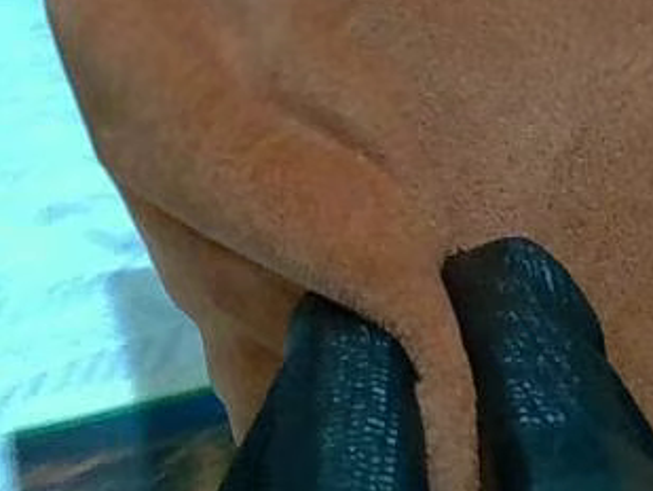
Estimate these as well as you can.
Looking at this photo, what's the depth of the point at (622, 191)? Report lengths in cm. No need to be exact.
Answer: I'd estimate 10 cm.
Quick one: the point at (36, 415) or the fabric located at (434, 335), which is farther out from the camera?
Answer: The point at (36, 415) is the farther one.
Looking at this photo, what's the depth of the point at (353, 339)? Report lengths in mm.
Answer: Maybe 71 mm.
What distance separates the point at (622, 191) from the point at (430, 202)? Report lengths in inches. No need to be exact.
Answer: 1 in
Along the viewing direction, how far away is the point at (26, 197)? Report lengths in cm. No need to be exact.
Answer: The point at (26, 197) sits about 60 cm away.
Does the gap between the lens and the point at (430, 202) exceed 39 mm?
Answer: Yes
